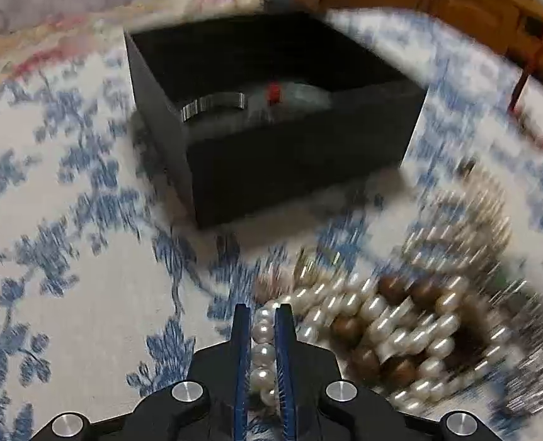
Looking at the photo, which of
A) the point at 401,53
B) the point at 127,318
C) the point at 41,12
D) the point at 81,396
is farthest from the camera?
the point at 41,12

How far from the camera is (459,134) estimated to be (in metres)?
0.253

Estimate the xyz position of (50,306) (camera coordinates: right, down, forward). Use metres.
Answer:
(-0.096, 0.037, 0.146)

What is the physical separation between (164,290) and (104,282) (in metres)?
0.028

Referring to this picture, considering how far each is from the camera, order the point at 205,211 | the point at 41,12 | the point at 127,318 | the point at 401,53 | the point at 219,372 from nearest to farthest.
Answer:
the point at 219,372
the point at 127,318
the point at 205,211
the point at 401,53
the point at 41,12

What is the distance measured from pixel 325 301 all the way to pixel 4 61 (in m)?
1.248

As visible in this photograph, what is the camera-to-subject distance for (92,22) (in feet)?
3.482

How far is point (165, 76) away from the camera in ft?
0.768

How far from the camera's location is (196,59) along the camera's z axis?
0.237 metres

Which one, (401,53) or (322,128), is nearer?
(322,128)

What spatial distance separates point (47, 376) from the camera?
12.5 centimetres

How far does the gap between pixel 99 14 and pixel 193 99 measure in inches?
47.34

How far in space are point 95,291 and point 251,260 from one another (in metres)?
0.070

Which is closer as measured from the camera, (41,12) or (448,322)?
(448,322)

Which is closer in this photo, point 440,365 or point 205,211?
point 440,365

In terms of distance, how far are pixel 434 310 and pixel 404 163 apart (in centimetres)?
11.8

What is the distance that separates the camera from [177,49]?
226 millimetres

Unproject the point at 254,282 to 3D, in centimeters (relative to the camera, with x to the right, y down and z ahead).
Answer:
(-0.7, 2.6, 16.3)

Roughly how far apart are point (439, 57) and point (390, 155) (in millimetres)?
219

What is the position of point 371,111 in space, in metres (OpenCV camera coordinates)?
(0.046, -0.050, 0.171)

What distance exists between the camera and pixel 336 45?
231 millimetres

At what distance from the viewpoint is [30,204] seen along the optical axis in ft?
0.600

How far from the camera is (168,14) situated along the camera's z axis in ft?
3.636
